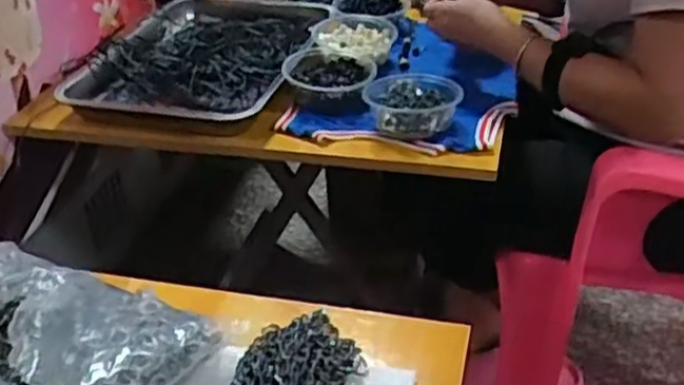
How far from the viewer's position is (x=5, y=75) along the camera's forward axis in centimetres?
91.9

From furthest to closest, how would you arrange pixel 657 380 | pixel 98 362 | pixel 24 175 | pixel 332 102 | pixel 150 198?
pixel 150 198, pixel 657 380, pixel 24 175, pixel 332 102, pixel 98 362

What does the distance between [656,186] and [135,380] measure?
560mm

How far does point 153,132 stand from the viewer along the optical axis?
0.875m

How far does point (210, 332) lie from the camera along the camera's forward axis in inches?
22.67

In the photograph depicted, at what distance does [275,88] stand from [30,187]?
36.1cm

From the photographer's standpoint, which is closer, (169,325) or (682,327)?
(169,325)

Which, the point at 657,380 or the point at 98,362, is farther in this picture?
the point at 657,380

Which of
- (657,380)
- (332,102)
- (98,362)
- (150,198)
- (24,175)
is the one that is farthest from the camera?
(150,198)

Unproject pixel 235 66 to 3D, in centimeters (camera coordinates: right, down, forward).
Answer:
(-13.8, -16.3, 97.3)

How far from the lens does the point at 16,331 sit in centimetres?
54.9

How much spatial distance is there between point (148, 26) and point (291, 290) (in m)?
0.509

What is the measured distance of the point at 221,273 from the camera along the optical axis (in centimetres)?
145.2

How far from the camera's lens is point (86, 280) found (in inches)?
24.52

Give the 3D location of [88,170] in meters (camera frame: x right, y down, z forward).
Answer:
(-0.416, -0.036, 1.233)

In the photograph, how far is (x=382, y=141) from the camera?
838 mm

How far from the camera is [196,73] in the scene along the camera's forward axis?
3.180 ft

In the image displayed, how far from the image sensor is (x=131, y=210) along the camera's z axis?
4.336 feet

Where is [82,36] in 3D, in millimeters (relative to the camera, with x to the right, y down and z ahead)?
(-351, -211, 1022)

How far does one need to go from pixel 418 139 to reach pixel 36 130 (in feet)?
1.525

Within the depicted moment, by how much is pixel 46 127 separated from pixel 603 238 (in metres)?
0.675

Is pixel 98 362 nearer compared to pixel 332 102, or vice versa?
pixel 98 362

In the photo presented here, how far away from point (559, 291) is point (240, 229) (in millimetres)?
700
